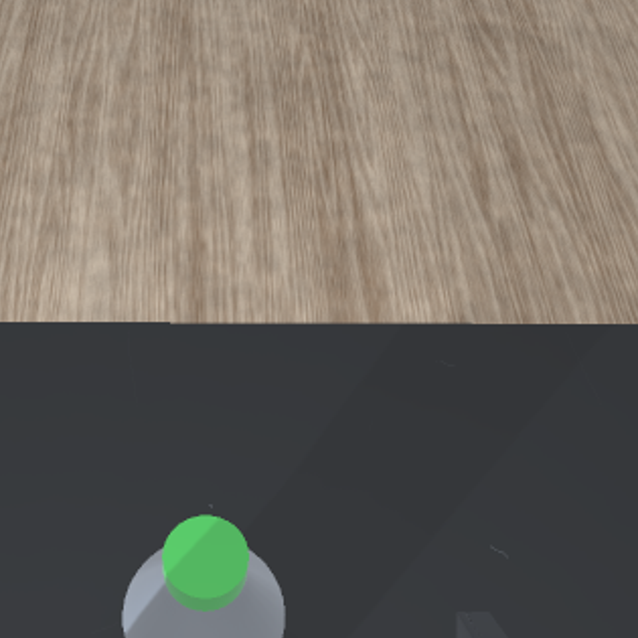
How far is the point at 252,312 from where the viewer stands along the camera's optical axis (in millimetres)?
1495

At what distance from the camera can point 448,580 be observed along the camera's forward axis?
0.512m

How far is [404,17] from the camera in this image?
2.067m

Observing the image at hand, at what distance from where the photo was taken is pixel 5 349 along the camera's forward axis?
1.872 ft

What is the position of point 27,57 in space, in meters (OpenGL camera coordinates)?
(-0.629, 0.564, -1.842)

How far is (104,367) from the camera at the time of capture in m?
0.571

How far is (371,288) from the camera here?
1.558 metres

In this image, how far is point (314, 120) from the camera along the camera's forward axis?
1814 mm

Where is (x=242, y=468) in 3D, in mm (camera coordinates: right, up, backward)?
(-48, -93, -539)

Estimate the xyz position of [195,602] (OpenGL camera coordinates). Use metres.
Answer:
(-0.042, -0.097, -0.293)

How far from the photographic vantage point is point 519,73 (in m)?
1.978

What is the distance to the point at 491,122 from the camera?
186.8cm
